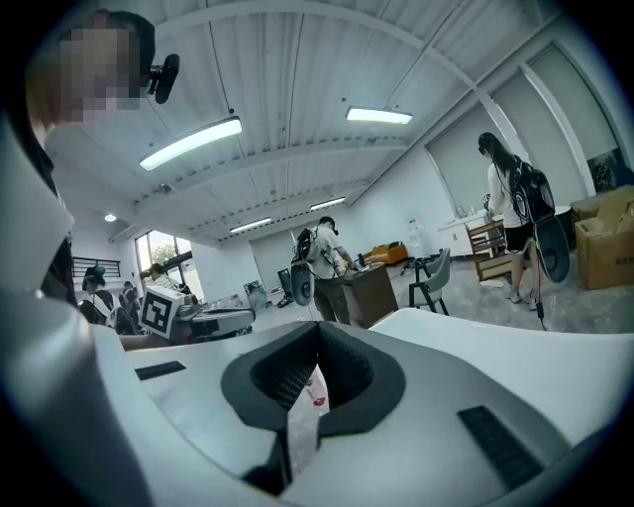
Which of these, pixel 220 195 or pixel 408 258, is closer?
pixel 220 195

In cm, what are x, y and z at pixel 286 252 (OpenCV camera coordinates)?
(-115.8, 11.4, 546.8)

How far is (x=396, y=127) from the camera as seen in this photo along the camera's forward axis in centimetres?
231.0

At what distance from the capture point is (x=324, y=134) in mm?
2145

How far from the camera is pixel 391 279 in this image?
3221 millimetres

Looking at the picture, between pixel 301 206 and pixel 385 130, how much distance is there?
3.249 meters

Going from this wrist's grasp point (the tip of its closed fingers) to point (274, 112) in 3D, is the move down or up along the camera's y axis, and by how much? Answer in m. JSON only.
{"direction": "up", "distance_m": 1.771}

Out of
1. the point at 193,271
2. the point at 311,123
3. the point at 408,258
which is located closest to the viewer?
the point at 311,123

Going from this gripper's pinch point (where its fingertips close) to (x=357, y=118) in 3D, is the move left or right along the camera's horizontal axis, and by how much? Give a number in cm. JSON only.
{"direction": "right", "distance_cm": 51.8}

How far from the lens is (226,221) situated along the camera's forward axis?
382.7 centimetres

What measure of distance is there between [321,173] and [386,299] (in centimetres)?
316.1

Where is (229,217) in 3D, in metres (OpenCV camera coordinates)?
(-2.520, -0.898, 3.850)

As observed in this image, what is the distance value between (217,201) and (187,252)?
4.095 metres

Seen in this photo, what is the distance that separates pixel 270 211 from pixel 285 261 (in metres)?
2.039

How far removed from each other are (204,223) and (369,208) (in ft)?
17.674

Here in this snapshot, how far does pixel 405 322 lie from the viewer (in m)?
0.791

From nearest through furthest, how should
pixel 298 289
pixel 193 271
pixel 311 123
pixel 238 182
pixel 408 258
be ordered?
pixel 298 289 < pixel 311 123 < pixel 238 182 < pixel 408 258 < pixel 193 271

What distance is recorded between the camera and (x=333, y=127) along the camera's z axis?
203.3 centimetres

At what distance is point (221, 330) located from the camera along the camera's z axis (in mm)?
200

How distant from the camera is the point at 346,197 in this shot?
15.991ft

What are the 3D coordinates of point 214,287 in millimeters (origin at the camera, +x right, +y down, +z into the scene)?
(-3979, 1492, 4998)

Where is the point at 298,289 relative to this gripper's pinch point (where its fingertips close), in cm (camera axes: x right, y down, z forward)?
(-18.2, 34.4, 131.4)

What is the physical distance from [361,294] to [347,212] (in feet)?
13.687

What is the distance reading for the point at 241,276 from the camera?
17.092 feet

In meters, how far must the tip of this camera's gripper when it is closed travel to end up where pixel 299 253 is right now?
1.405

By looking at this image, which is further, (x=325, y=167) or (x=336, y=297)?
(x=325, y=167)
